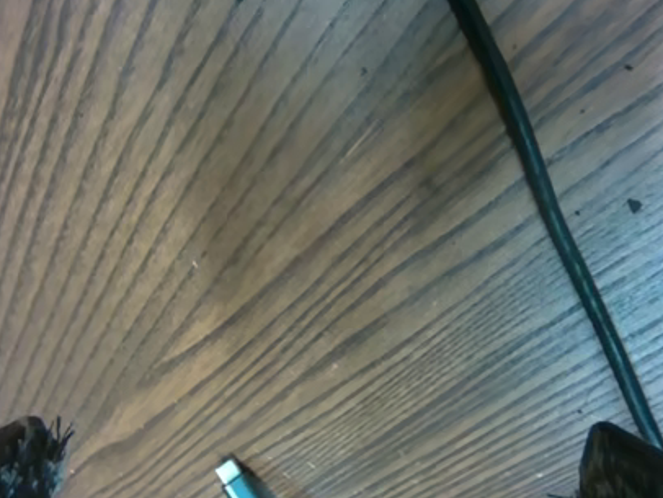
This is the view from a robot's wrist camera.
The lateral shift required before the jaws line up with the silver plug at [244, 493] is 3 cm to the left.
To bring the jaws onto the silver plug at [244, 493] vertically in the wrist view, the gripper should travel 10 cm down.
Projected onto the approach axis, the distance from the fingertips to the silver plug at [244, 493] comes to 8 cm.
